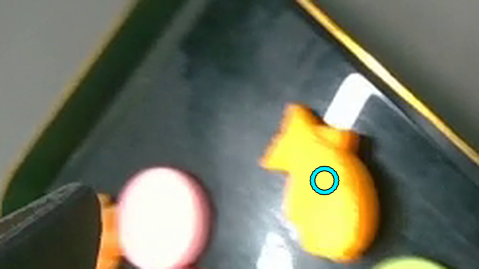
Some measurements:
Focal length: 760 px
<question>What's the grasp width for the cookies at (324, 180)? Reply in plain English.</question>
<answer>The cookies at (324, 180) is approximately 0.035 metres in width.</answer>
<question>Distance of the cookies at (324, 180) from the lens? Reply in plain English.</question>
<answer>Along the camera's viewing axis, the cookies at (324, 180) is 0.281 metres out.</answer>
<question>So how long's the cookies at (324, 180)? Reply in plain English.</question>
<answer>Physically, the cookies at (324, 180) is about 0.066 metres in length.</answer>
